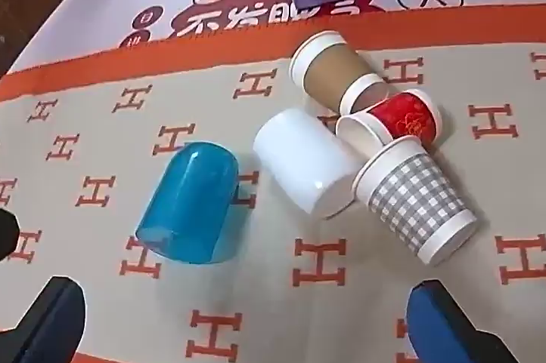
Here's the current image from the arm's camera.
Would a person facing the camera see the translucent blue cup at pixel (x=181, y=226) to the right of the red cup at pixel (x=407, y=113)?
Answer:
Yes
Measuring x from the photo's centre, increasing to the left, is the red cup at pixel (x=407, y=113)'s horizontal error negative or positive?
Answer:
Negative
To centre the translucent blue cup at pixel (x=181, y=226) in the photo, should the translucent blue cup at pixel (x=181, y=226) be slid left or right, as seen from the camera?
Answer:
Right
